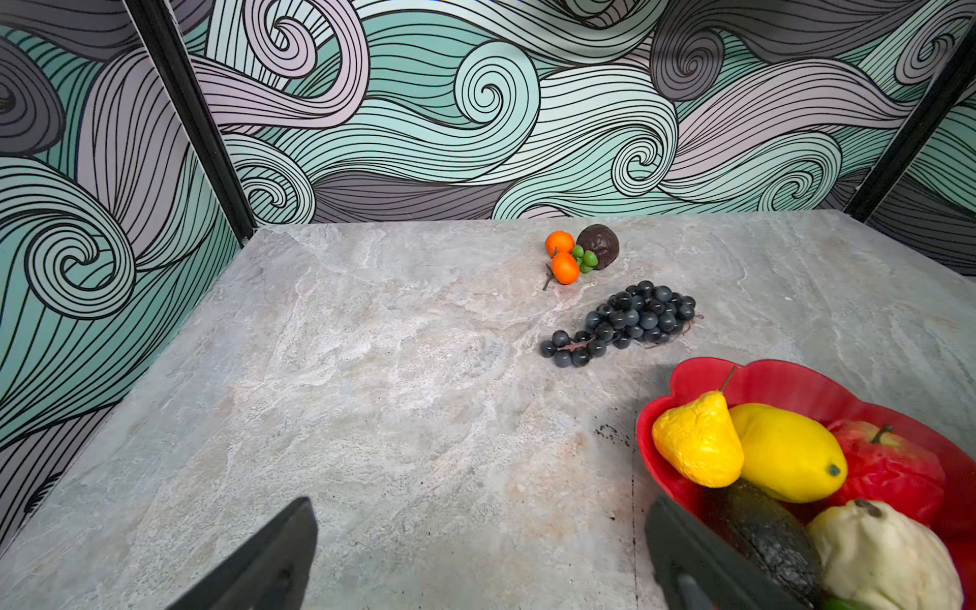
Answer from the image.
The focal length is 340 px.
Operator: The dark round fruit at (581,354) doesn't move, so does the yellow pear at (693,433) have to travel farther from the camera or closer to the camera to get to it?
Robot: farther
Operator: Is the gripper to the right of the dark round fruit at (581,354)?
Robot: no
Operator: As pictured, are the gripper fingers to the right or the left of the yellow pear?
Robot: left
